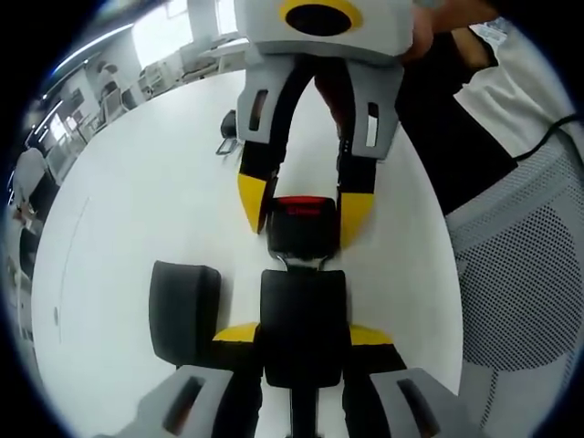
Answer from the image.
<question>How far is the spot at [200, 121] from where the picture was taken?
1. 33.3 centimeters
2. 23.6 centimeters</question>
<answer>2</answer>
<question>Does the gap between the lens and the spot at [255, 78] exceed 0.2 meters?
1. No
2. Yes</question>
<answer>1</answer>
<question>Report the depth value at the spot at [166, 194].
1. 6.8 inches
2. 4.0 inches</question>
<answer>1</answer>
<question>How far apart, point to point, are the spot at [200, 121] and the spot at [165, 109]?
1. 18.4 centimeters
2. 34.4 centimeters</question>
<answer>1</answer>
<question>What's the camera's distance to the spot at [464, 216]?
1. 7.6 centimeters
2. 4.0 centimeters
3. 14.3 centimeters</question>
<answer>3</answer>
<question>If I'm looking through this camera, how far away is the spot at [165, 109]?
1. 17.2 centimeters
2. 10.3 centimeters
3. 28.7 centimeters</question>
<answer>3</answer>
